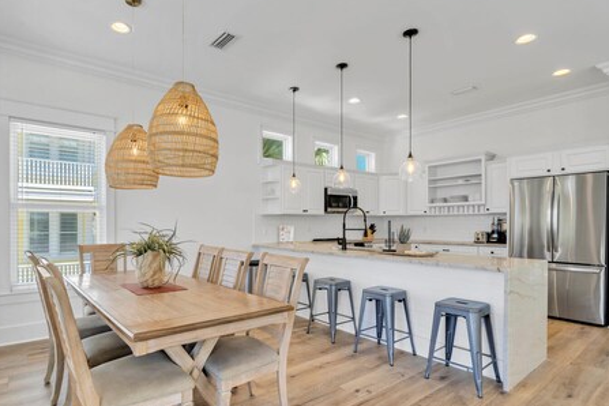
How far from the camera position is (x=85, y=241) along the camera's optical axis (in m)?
3.86

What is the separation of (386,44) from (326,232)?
3519 mm

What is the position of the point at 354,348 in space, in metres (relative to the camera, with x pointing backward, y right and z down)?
(-3.47, 0.46, 1.38)

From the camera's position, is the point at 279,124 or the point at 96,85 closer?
the point at 96,85

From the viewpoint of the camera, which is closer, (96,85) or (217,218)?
(96,85)

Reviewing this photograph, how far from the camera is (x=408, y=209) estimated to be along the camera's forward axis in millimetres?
6933

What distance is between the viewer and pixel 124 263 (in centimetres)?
337

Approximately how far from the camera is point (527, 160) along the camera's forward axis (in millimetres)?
5323

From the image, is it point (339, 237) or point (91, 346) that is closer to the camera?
point (91, 346)

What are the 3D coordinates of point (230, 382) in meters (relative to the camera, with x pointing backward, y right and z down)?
(-1.91, -0.40, 0.97)

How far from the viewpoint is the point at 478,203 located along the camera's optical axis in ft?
19.8

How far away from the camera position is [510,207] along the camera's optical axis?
5.34 meters

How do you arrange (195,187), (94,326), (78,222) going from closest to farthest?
(94,326), (78,222), (195,187)

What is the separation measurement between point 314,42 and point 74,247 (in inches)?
130

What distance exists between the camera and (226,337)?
2435 millimetres

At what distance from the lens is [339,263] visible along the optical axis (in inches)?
165

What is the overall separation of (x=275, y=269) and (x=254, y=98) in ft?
11.3

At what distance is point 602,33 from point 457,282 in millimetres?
2727

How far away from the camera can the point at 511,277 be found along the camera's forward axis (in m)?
2.90

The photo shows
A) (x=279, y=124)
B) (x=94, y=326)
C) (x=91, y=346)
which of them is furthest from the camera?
(x=279, y=124)

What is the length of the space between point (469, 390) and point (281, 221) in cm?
368

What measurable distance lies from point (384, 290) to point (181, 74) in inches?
131

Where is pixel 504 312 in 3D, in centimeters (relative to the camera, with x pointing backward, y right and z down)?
(-288, 148, 83)
